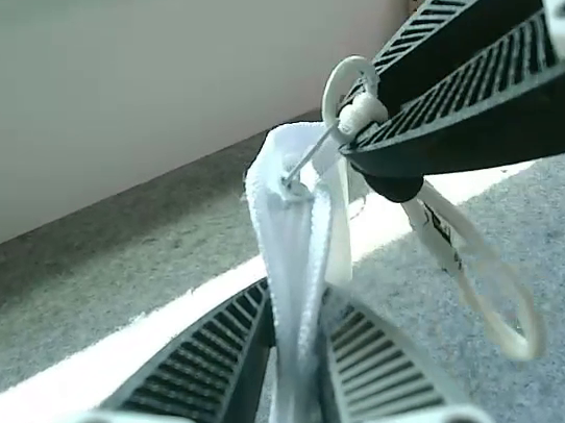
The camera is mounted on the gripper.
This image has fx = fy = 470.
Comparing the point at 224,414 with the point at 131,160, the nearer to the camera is the point at 224,414.
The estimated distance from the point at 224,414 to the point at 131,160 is 49.8 cm.
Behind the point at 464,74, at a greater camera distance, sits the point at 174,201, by 40.5 cm.
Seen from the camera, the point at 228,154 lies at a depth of 58.9 cm.
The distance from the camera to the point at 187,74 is 53.9 cm.
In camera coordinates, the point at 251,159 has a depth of 57.0 cm.
